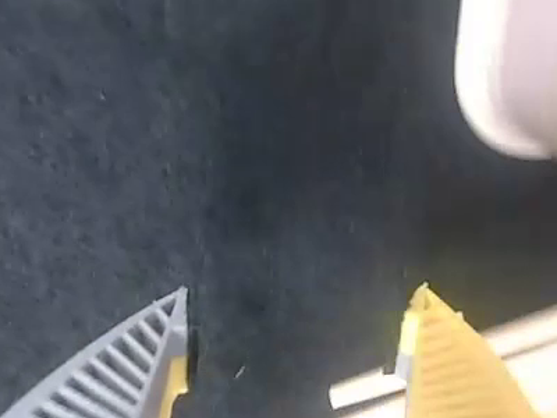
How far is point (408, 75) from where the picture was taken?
0.417ft

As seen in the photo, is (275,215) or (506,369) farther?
(275,215)

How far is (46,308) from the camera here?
14.0 cm

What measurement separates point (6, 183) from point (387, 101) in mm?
82

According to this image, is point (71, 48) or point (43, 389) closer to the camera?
point (43, 389)

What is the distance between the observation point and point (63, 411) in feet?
0.294

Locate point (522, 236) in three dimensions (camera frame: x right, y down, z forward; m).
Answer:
(0.052, 0.006, 0.138)

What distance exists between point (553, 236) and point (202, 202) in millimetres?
76

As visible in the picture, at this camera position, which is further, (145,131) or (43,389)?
(145,131)

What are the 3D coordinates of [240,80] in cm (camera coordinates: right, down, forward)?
(-0.8, -2.6, 12.6)

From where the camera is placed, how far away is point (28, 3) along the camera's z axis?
0.402 feet

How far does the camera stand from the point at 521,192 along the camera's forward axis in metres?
0.135

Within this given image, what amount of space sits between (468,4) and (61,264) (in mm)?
99

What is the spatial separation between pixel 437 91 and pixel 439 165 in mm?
15

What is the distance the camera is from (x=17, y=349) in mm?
143

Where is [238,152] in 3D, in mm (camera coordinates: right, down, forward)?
(-8, -12, 130)

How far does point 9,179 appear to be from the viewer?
13.3cm

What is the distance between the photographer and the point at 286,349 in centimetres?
14.5

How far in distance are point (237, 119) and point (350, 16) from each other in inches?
1.17

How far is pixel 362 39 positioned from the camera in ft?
0.408
